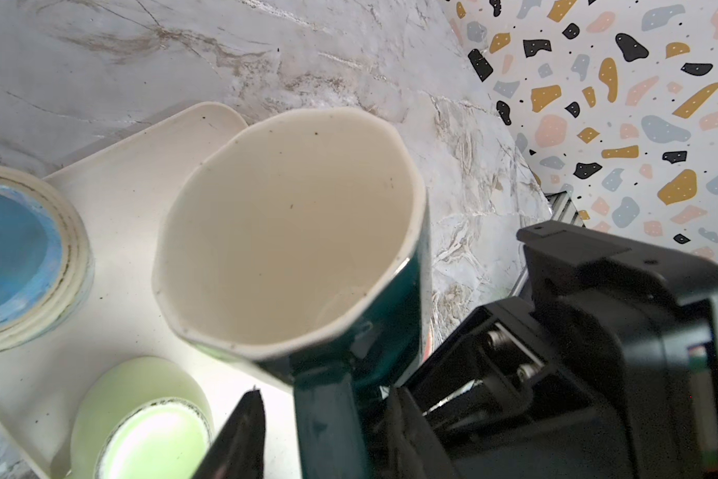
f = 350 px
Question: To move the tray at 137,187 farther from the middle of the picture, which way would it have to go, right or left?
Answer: left

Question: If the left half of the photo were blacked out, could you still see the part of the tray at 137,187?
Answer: no

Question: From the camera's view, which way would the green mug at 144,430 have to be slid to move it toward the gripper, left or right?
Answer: right

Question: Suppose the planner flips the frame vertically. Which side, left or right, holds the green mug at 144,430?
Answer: left

